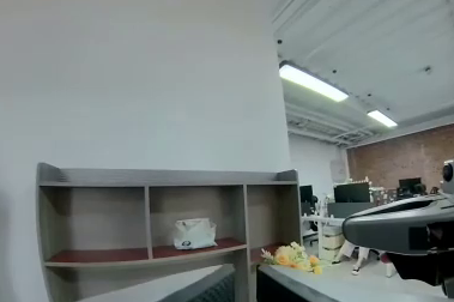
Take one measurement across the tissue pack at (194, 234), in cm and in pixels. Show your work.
Physical span ≈ 13.3 cm
Endpoints: (173, 234), (215, 234)
Span in the image = 215 - 173 = 42 px
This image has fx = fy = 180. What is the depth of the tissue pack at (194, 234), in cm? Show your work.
Depth = focal length · physical span / span in the image = 180 · 13.3 / 42 = 57.0 cm
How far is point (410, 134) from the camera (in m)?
3.562
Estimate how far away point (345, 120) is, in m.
3.769
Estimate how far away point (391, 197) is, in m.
2.093
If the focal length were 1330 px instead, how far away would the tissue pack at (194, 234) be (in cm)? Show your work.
Depth = focal length · physical span / span in the image = 1330 · 13.3 / 42 = 421.2 cm
